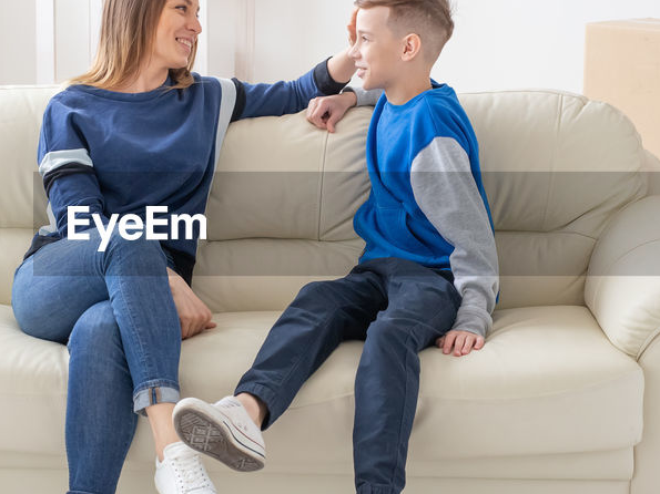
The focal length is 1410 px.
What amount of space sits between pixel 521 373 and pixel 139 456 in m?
0.62

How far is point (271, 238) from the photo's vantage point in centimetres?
272

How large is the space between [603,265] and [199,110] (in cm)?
79

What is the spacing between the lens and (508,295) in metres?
2.66

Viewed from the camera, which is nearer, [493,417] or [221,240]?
[493,417]

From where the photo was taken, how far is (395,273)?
2.46 meters

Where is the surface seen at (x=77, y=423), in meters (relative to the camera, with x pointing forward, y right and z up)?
(2.16, -0.39, -0.27)

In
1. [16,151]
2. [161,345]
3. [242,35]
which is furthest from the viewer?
[242,35]

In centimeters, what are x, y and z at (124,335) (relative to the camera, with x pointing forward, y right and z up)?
(220, -32, -14)

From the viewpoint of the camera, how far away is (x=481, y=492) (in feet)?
7.61

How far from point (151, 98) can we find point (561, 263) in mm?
828

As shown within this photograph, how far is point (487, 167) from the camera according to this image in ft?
8.81

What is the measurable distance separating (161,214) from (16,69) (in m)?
2.35

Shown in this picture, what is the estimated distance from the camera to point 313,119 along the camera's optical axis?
2.71 m

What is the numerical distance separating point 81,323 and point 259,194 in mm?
555

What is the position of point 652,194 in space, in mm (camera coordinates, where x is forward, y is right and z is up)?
(2729, 613, 101)

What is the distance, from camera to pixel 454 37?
12.9 ft

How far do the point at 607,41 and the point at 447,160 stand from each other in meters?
0.80

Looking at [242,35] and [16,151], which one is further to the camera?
[242,35]

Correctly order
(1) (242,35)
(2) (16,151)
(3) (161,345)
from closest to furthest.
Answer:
(3) (161,345)
(2) (16,151)
(1) (242,35)

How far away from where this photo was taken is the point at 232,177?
2.68 meters

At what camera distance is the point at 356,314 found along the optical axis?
2.38m

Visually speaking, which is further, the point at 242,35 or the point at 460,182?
the point at 242,35
